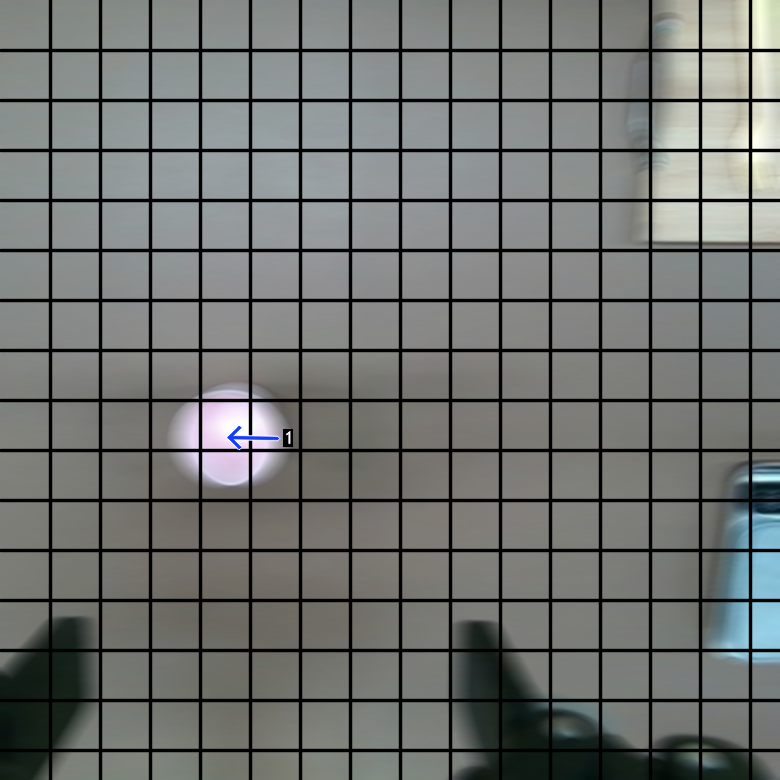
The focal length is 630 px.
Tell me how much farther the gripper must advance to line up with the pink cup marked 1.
around 394mm
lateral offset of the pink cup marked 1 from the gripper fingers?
left: 67mm
